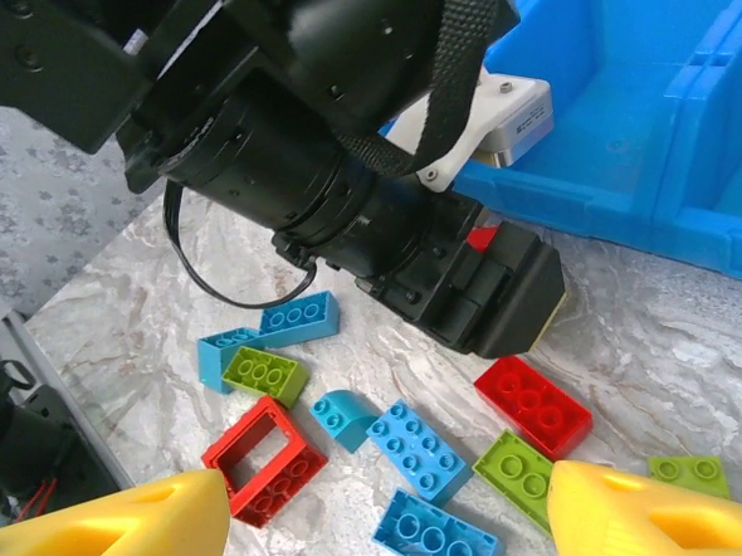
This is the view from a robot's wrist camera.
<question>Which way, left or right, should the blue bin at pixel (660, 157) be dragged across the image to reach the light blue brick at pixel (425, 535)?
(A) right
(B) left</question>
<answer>(B)</answer>
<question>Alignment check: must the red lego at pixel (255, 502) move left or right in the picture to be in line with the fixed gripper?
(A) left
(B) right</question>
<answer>(B)</answer>
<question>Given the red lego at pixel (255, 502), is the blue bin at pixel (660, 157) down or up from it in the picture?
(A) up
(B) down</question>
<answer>(A)</answer>
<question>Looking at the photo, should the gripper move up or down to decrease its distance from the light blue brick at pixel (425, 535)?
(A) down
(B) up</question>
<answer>(A)</answer>
